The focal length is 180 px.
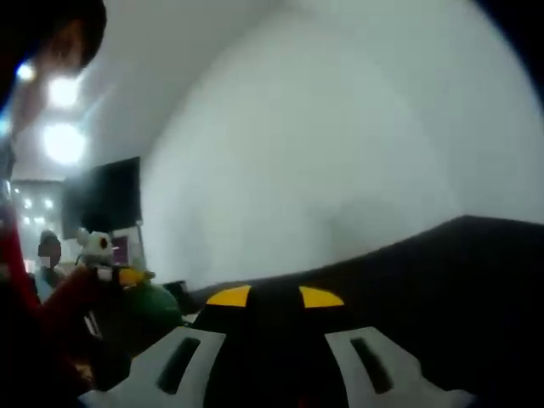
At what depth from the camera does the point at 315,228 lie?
674 mm

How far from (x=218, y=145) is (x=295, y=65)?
0.630m

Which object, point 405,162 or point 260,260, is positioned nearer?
point 405,162

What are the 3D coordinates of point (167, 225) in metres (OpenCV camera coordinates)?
(-1.018, 0.195, 1.501)

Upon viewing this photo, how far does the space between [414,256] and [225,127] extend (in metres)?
1.060

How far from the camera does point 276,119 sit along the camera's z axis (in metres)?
0.759

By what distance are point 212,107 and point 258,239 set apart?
36.07 inches

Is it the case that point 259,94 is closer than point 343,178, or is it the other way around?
point 343,178

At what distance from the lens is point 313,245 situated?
0.681 m

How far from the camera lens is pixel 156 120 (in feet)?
4.632

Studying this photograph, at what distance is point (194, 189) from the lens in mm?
1152

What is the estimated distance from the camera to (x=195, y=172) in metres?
1.139

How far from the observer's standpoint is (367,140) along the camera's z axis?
54.0 cm

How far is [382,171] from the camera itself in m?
0.519

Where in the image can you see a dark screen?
(106, 200)

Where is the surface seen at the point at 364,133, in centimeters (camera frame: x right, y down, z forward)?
(32.2, -25.7, 54.4)

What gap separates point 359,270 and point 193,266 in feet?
4.025

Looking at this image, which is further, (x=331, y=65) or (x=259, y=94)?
(x=259, y=94)
